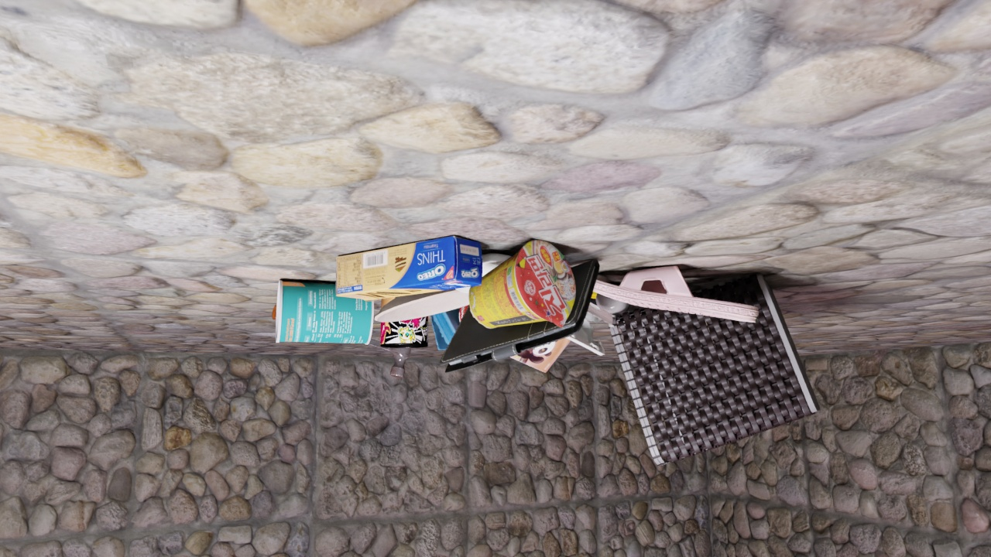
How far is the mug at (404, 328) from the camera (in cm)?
125.2
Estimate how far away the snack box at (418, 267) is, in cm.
90.2
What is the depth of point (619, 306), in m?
1.229
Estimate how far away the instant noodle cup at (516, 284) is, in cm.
88.4
